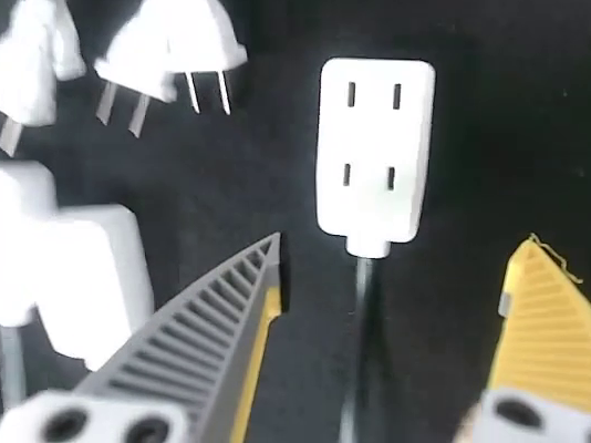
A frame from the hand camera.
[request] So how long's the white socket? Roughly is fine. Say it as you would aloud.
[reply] Two inches.
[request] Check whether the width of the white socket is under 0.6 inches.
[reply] No.
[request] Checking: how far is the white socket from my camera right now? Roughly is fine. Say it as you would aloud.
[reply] Five inches.
